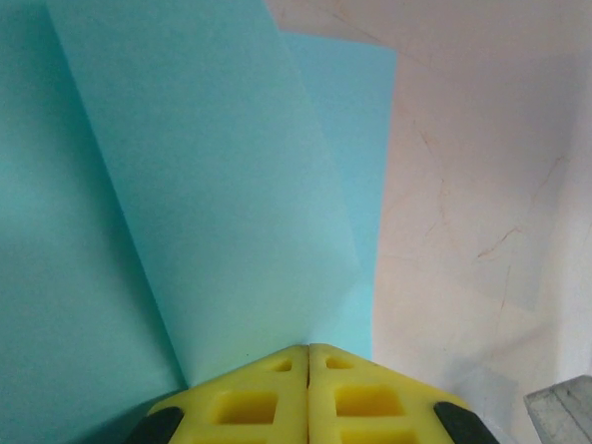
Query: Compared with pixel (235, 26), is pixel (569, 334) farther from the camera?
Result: Yep
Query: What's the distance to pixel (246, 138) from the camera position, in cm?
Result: That's 7.2 cm.
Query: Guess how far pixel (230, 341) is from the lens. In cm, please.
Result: Somewhere near 7.9 cm.
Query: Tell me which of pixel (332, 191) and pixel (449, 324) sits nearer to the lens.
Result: Pixel (332, 191) sits closer.
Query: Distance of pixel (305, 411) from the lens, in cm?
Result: Pixel (305, 411) sits about 6.3 cm away.
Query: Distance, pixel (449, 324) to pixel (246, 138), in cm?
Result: Close to 11.3 cm.
